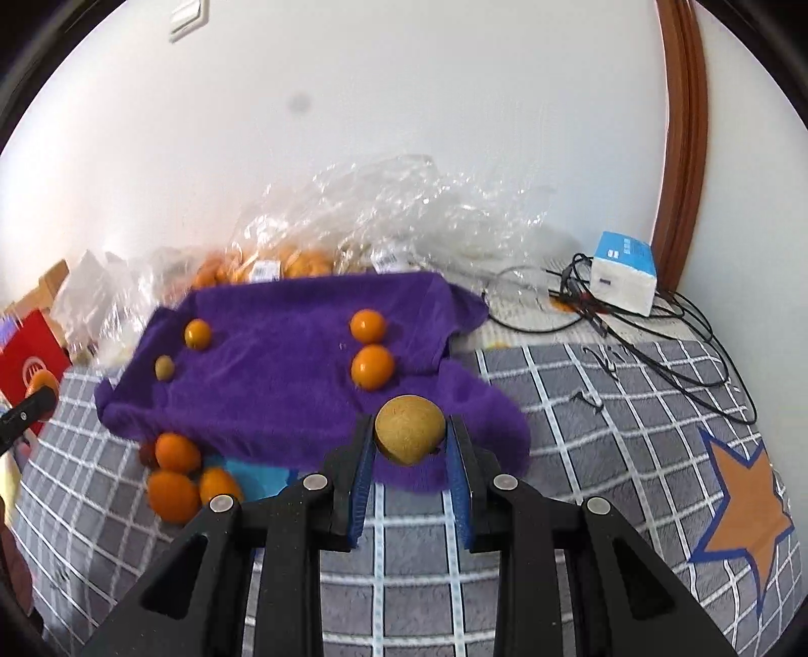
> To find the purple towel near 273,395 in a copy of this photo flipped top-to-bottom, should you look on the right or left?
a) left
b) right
a
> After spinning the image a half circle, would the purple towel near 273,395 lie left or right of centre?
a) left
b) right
b
